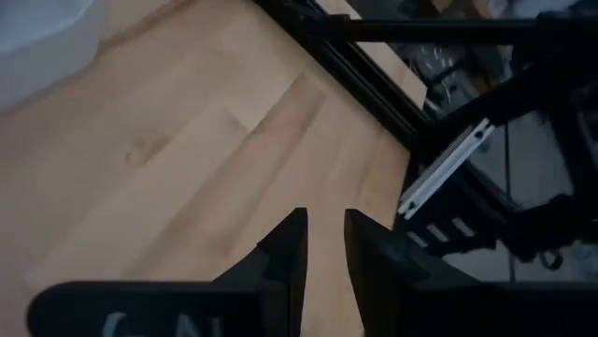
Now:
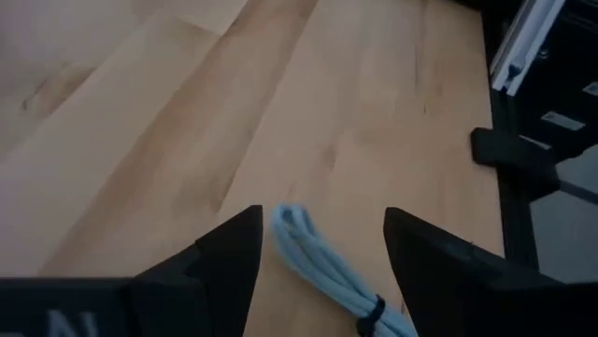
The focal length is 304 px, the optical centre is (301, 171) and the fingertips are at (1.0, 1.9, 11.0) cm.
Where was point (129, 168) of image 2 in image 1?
[182, 216]
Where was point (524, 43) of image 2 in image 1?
[423, 191]
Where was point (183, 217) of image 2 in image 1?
[207, 255]
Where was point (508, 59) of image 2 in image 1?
[412, 197]
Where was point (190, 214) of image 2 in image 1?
[210, 255]
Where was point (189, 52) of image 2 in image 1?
[228, 141]
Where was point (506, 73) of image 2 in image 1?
[408, 205]
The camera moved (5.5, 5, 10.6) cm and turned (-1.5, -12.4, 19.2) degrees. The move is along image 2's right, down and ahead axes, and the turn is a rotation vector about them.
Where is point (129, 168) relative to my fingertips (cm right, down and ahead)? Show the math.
In image 1: (182, 216)
Lens distortion: small
With the camera's turn undone = (182, 216) rotated by (1.5, 12.4, -19.2) degrees = (271, 230)
Disparity in x = 271 − 129 = 142 px
Pixels from centre = 271 − 301 = -30 px
Depth = (focal length × move right − pixels from centre × move ahead) ÷ disparity = (304 × 5.5 − (-30) × 10.6) ÷ 142 = (1672 − (-318)) ÷ 142 = 1990 ÷ 142 = 14.0 cm
Right of the camera = (x − centre x) × depth ÷ focal length = (129 − 301) × 14.0 ÷ 304 = -7.9 cm
Down from the camera = (y − centre y) × depth ÷ focal length = (168 − 171) × 14.0 ÷ 304 = -0.1 cm
From the fingertips = (right, down, depth) − fingertips = (-7.9, -0.1, 14.0) − (1.0, 1.9, 11.0) = (-8.9, -2.0, 3.0) cm
Is that point where the fingertips would close? no
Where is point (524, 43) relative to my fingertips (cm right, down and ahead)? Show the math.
In image 1: (423, 191)
Lens distortion: small
With the camera's turn undone = (423, 191) rotated by (1.5, 12.4, -19.2) degrees = (505, 127)
Disparity in y = 127 − 43 = 84 px
Pixels from centre = 127 − 171 = -44 px
Depth = (focal length × move down − pixels from centre × move ahead) ÷ disparity = (304 × 5 − (-44) × 10.6) ÷ 84 = (1520 − (-466.4)) ÷ 84 = 1986.4 ÷ 84 = 23.6 cm
Right of the camera ≈ 17.6 cm
Down from the camera ≈ -10.1 cm
From the fingertips = (right, down, depth) − fingertips = (17.6, -10.1, 23.6) − (1.0, 1.9, 11.0) = (16.6, -12.0, 12.6) cm
Is that point where the fingertips would close? no
